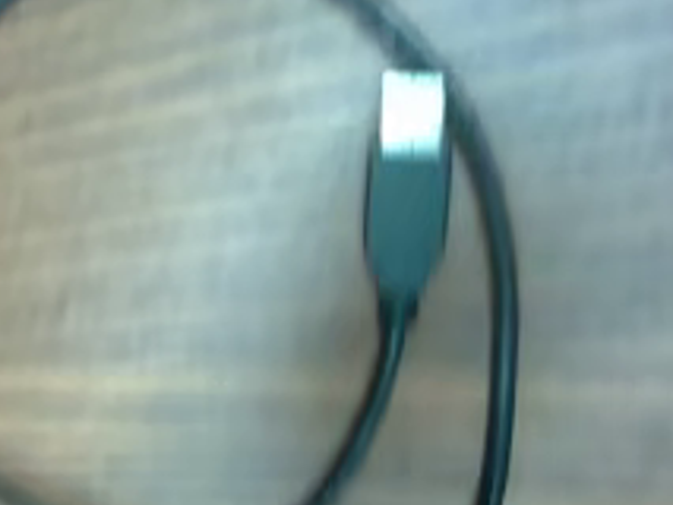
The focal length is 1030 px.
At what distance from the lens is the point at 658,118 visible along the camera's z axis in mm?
217

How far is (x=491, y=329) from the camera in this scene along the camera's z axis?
0.723 feet

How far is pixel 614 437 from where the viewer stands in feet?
0.719

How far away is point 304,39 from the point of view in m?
0.222

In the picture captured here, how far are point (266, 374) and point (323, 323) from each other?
0.017 metres

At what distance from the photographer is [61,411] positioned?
22.9 centimetres

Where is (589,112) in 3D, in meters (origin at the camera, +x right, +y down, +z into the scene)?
(0.048, -0.027, 0.218)

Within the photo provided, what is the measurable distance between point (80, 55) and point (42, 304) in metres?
0.057

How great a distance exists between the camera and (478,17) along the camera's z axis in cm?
22.0

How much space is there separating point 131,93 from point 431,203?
69mm

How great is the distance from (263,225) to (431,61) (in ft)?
0.156

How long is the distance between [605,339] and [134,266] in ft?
0.323

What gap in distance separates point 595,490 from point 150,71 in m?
0.128

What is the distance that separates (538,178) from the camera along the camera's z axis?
219 mm

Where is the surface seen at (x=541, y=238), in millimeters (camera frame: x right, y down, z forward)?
(39, -2, 219)

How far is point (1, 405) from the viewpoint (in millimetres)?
230

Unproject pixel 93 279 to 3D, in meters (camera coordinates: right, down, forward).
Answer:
(-0.055, 0.006, 0.227)

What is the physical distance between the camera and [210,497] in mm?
226
